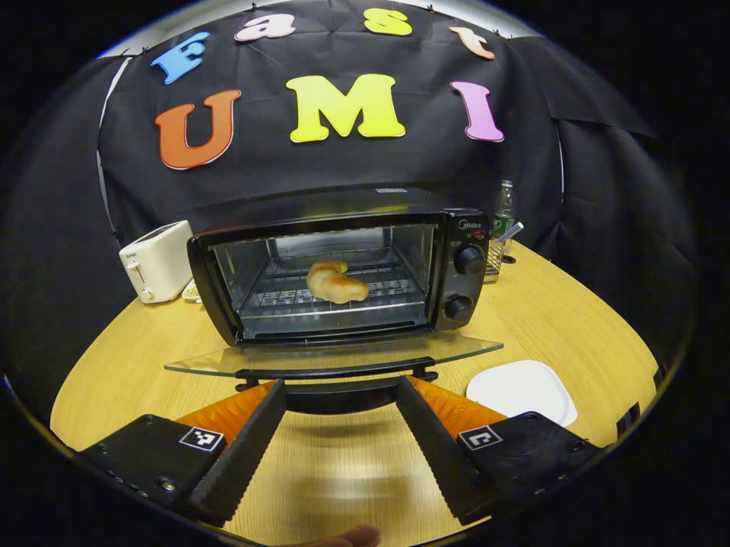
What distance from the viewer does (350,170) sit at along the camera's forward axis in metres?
0.68

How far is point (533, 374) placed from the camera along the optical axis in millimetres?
236

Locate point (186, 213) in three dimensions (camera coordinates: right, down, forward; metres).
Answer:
(-0.602, -0.243, 0.643)

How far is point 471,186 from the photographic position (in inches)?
29.42

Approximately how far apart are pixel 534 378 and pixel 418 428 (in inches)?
9.62

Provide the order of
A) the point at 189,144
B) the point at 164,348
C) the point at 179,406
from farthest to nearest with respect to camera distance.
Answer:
the point at 189,144, the point at 164,348, the point at 179,406

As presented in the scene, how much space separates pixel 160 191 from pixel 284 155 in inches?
18.96

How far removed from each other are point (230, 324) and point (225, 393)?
11.1 centimetres

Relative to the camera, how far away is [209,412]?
0.08 meters

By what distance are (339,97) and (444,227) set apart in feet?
2.23

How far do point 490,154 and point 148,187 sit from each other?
1244mm

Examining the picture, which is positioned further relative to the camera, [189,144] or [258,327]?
[189,144]

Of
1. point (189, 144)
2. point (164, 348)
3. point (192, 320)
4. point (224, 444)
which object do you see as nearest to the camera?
point (224, 444)

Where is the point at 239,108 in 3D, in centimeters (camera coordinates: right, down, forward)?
(-39.5, -63.1, 53.9)

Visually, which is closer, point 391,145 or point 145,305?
point 145,305

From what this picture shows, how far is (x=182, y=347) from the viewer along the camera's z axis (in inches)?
12.39

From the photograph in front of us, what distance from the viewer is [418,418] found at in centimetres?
10.1

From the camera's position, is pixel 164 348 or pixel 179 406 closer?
pixel 179 406

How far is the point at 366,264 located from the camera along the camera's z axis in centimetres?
47.7

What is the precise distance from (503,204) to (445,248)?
0.45 metres

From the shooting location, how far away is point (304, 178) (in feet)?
2.22

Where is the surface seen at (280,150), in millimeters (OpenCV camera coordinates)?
(-253, -439, 630)

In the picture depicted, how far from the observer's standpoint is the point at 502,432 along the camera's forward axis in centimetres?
6.2
